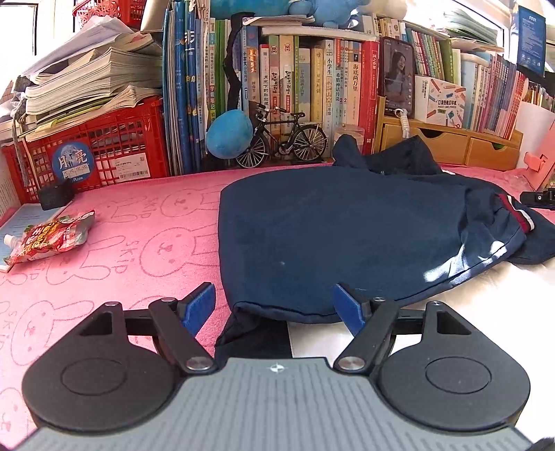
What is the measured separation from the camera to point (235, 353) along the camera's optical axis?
0.143 meters

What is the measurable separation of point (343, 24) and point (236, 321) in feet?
1.572

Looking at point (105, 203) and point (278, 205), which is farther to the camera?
point (105, 203)

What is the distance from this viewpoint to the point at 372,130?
1.385 feet

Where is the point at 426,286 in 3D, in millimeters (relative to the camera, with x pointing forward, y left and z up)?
(166, -112, -46)

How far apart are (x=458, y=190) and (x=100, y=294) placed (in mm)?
430

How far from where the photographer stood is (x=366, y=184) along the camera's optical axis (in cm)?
27.9

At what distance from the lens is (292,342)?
15.0cm

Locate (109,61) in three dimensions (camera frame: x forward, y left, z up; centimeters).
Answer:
(23.2, 21.6, 21.2)

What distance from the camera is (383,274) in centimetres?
17.8

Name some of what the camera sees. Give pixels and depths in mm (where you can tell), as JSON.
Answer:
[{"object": "red plastic crate", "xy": [101, 156], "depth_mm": 342}, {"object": "pink rabbit-print towel", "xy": [146, 222], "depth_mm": 285}, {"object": "navy garment", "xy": [347, 236], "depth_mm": 209}, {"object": "red snack pouch", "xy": [52, 238]}]

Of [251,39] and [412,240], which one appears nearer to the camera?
[412,240]

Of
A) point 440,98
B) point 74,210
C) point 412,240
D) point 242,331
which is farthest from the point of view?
point 440,98

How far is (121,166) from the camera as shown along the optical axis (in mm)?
357

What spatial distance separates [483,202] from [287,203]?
270mm

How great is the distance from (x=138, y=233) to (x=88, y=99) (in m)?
0.207

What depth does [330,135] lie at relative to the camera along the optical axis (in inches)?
17.55

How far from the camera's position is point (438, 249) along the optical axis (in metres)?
0.192
